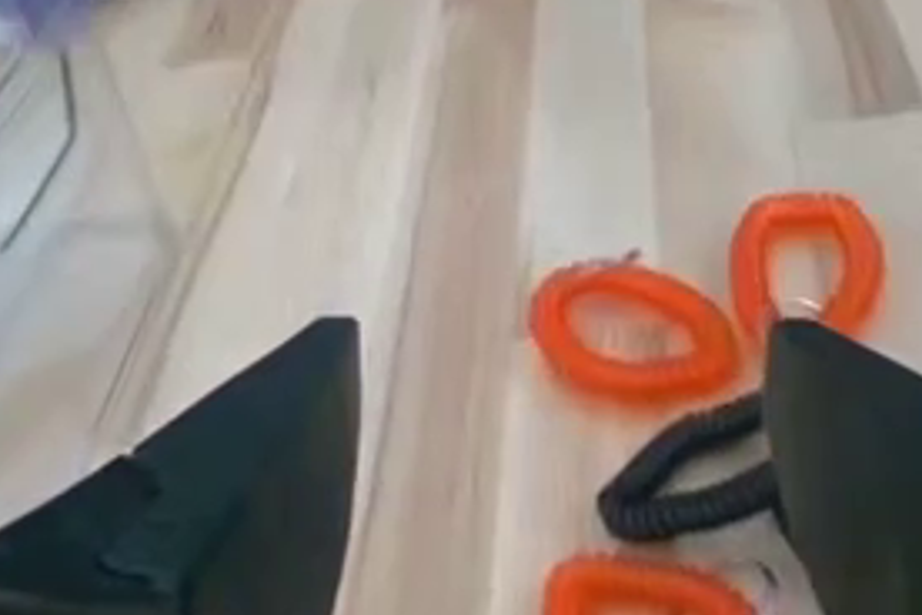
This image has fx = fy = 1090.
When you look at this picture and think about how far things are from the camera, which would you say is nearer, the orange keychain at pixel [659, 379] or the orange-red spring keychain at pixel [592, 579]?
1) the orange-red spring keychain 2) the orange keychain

1)

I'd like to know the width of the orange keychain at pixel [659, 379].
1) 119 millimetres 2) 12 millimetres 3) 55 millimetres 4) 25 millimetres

3)

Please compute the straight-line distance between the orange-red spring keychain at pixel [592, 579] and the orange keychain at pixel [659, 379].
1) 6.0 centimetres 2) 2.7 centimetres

1)

